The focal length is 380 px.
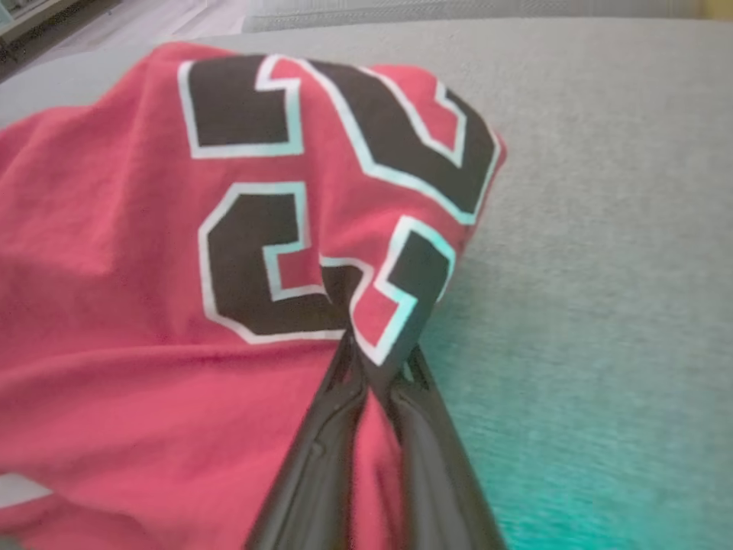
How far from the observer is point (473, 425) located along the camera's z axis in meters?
0.103

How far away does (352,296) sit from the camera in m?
0.091

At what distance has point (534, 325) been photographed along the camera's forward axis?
4.59 inches

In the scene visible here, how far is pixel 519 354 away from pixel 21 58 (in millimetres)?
2794

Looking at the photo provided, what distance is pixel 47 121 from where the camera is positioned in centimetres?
11.5

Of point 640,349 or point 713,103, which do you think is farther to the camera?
point 713,103

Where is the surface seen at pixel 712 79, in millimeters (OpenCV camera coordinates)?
(170, -96, 181)

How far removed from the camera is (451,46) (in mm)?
248

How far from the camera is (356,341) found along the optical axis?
8.7 centimetres

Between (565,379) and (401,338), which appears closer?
(401,338)

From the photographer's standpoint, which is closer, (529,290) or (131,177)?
(131,177)

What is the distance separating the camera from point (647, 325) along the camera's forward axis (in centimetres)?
11.0

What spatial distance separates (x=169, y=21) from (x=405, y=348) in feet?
7.487

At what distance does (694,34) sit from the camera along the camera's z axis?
0.718 feet

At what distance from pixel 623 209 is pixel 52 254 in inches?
7.29

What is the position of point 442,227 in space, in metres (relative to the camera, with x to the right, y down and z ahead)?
(0.017, -0.010, 0.084)

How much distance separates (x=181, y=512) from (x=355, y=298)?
6.4cm
